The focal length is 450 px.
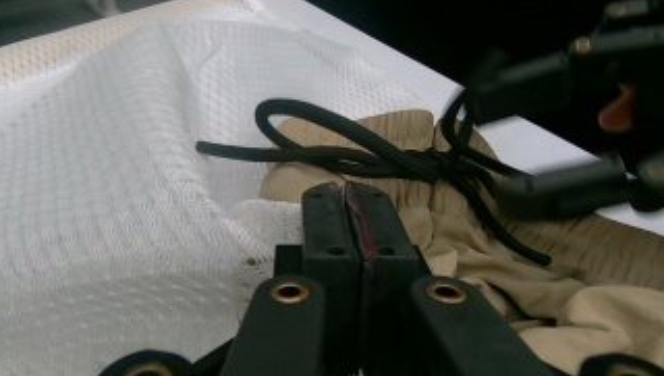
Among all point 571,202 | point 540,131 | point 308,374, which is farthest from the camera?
point 540,131

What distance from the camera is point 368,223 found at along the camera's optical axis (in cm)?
9.7

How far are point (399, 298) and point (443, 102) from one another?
345 mm

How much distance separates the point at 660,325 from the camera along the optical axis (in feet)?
0.642

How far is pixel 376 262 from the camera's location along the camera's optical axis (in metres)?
0.083

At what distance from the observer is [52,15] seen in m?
1.514

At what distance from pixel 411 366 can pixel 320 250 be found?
0.026 m

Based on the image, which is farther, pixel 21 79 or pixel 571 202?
pixel 21 79

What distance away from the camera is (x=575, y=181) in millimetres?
157

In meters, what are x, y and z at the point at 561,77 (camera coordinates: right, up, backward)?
(0.092, 0.044, -0.190)

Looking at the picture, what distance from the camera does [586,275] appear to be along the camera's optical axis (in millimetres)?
238

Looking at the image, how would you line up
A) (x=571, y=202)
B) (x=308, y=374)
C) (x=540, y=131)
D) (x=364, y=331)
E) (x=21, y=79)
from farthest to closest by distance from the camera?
(x=540, y=131), (x=21, y=79), (x=571, y=202), (x=364, y=331), (x=308, y=374)

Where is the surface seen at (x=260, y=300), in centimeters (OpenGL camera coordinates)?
(-1.1, -1.8, -7.0)

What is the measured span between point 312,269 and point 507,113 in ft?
0.484

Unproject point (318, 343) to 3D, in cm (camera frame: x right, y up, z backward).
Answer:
(-0.2, -2.1, -6.0)

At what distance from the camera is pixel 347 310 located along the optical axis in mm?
83

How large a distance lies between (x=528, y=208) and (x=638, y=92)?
0.082 metres

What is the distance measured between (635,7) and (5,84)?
37.7 centimetres

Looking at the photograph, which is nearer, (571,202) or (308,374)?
(308,374)

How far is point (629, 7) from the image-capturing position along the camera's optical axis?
0.192 m

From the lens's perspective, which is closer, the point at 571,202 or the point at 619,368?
the point at 619,368

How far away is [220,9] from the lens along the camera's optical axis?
43.6 cm
